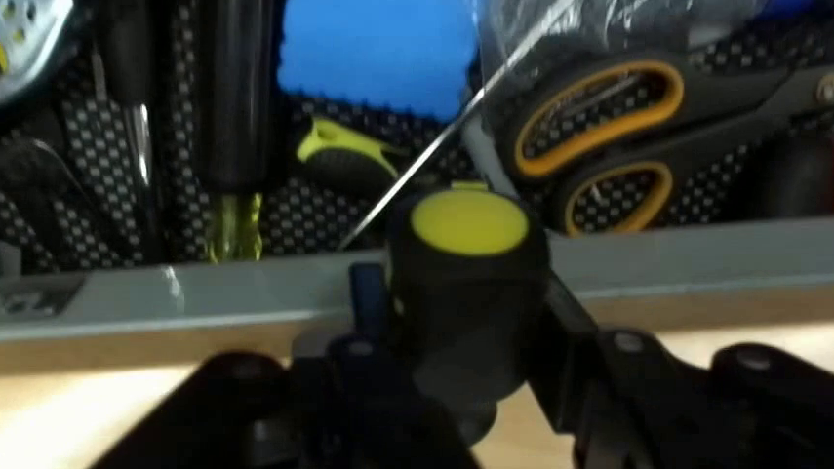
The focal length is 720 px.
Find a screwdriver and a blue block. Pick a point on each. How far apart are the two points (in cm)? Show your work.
Screwdriver: pixel (125, 17), depth ~ 26.0 cm
Blue block: pixel (380, 33), depth ~ 25.1 cm
Difference in the image plane ~ 9.3 cm
Depth difference = 26.0 - 25.1 = 0.9 cm
Distance = sqrt(difference in the image plane**2 + depth difference**2) = sqrt(9.3**2 + 0.9**2) = 9.3 cm
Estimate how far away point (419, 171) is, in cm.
28.8
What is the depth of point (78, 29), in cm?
25.9
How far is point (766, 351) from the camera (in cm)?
12.0
